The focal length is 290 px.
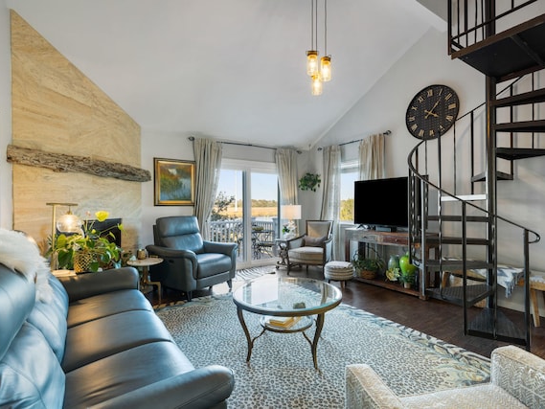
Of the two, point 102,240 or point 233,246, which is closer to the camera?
point 102,240

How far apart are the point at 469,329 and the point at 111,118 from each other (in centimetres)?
466

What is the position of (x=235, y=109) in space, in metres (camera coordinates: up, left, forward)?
(1.49, 0.58, 4.54)

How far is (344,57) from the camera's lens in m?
4.09

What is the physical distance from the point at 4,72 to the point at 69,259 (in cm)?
182

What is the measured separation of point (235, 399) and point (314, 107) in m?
4.34

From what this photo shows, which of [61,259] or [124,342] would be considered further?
[61,259]

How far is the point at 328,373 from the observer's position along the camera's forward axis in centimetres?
201

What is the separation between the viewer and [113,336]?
1636mm

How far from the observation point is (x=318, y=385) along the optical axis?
188 centimetres

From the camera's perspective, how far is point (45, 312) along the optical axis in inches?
58.6

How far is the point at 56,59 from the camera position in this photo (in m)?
3.23

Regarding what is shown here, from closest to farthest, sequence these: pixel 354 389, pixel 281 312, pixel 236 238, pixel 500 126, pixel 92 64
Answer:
pixel 354 389 → pixel 281 312 → pixel 500 126 → pixel 92 64 → pixel 236 238

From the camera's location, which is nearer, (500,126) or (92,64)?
(500,126)

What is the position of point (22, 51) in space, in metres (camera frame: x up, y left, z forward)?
(1.53, 2.49, 2.97)

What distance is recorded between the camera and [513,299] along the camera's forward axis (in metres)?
3.15

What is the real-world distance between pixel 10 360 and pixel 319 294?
1987 mm

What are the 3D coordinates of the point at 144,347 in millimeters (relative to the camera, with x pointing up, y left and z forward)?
(-739, 662, 1515)

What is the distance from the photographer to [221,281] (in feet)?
12.8

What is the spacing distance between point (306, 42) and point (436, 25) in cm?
165

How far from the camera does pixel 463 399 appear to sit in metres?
1.15

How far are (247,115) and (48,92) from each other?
2.54 meters

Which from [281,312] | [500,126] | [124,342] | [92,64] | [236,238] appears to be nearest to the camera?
[124,342]
